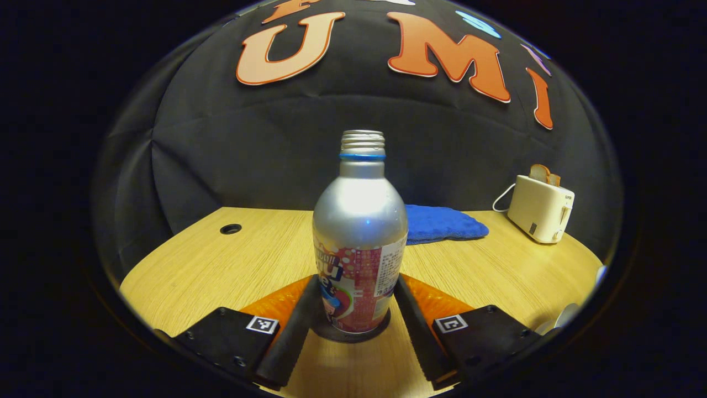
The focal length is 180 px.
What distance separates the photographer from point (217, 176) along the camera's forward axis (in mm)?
305

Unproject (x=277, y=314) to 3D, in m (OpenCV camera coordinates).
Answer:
(-0.043, 0.072, 0.073)

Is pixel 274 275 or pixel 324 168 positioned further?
pixel 324 168

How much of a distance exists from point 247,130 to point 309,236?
257 mm

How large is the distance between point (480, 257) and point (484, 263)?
0.018 metres

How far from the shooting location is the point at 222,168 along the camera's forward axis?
0.299 m

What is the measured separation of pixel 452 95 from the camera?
23.9cm

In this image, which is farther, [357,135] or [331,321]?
[331,321]

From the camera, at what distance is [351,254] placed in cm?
8.1

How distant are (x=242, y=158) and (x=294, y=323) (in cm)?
34.3

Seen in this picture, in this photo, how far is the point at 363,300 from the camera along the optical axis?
0.308 ft

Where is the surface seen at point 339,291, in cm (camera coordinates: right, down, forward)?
(-0.8, 6.0, 9.3)

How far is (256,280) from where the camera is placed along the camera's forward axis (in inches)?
6.40

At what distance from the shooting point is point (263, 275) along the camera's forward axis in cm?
17.3

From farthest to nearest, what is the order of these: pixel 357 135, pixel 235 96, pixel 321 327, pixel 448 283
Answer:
pixel 235 96
pixel 448 283
pixel 321 327
pixel 357 135

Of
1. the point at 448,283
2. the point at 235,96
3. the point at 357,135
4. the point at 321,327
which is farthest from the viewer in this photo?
the point at 235,96

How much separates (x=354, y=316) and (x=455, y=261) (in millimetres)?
171

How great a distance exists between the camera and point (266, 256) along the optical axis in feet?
0.689

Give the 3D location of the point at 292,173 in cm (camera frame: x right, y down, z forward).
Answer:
(-11.6, -6.2, 31.7)

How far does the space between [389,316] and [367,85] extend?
36.0cm

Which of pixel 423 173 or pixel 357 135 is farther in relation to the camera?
pixel 423 173

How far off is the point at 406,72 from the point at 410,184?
24.7cm

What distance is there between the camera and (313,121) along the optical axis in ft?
0.893
